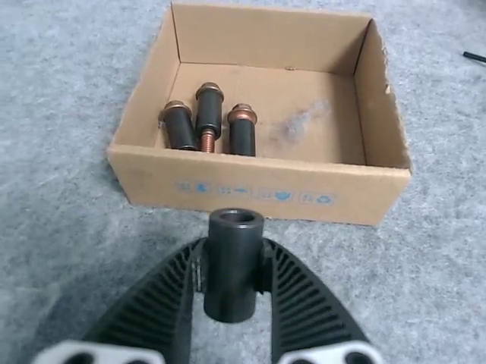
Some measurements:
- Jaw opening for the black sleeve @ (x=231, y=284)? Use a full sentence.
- To grasp the black sleeve @ (x=231, y=284), the gripper must open about 1.9 cm.
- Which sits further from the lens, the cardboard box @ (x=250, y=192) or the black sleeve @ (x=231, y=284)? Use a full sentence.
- From the camera's viewpoint, the farther of the black sleeve @ (x=231, y=284) and the cardboard box @ (x=250, y=192) is the cardboard box.
